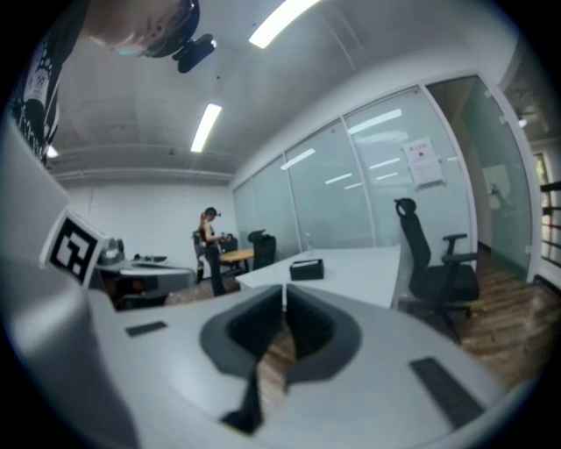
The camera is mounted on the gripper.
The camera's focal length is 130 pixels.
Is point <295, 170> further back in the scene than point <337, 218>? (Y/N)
Y

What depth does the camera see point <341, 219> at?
~5.2 ft

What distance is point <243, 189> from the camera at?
~10.8 ft

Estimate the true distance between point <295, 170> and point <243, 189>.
~5.8 ft

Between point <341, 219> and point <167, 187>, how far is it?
~13.2 ft

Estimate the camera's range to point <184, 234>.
~9.4 ft

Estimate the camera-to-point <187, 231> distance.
~9.6 ft

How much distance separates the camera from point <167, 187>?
~8.9 ft

